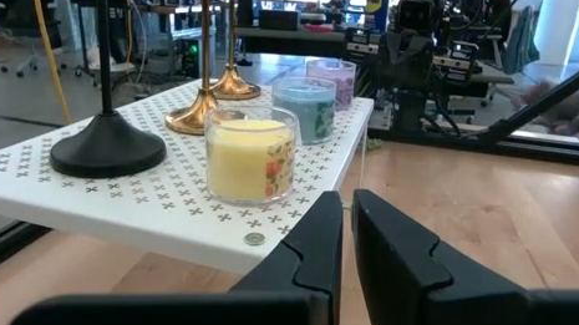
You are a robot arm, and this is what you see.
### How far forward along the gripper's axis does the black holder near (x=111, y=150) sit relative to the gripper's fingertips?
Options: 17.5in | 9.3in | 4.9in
4.9in

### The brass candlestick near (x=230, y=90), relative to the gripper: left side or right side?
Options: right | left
left

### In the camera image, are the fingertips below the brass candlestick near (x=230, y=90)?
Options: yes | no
yes

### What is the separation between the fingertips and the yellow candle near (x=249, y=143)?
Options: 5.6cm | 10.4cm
10.4cm

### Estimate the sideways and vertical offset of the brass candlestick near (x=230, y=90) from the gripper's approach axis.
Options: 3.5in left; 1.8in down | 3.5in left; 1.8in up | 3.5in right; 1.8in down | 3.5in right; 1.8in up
3.5in left; 1.8in down

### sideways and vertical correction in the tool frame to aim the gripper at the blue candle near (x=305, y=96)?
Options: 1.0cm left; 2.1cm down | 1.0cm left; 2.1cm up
1.0cm left; 2.1cm down

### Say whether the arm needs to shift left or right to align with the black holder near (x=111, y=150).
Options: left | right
left

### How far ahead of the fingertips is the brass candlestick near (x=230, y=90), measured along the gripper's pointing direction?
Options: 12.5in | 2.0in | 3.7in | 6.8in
12.5in

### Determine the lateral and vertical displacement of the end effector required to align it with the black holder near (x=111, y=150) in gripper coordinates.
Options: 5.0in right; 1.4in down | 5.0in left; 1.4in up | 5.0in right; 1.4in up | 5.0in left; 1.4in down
5.0in left; 1.4in down

